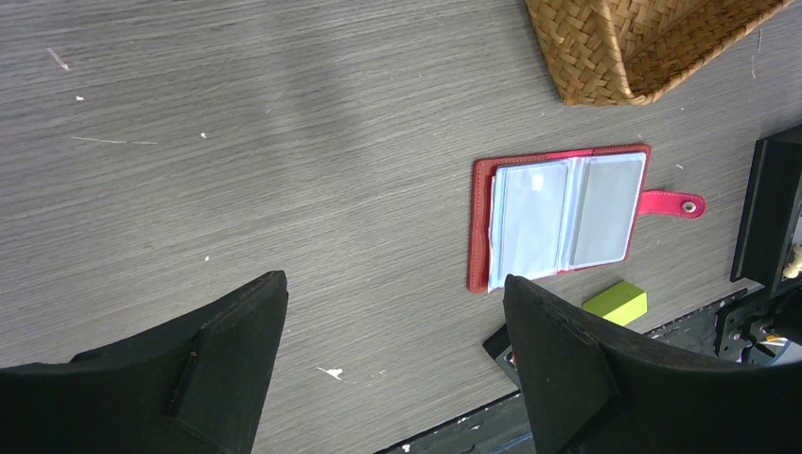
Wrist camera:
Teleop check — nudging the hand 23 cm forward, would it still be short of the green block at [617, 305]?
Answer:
no
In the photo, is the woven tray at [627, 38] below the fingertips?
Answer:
no
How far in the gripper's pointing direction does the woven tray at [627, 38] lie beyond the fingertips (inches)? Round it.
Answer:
approx. 8 in
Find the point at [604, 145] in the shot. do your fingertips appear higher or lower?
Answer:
lower
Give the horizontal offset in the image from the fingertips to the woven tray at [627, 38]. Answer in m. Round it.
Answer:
right 0.16 m
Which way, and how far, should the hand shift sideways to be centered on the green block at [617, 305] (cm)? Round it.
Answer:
right 19 cm
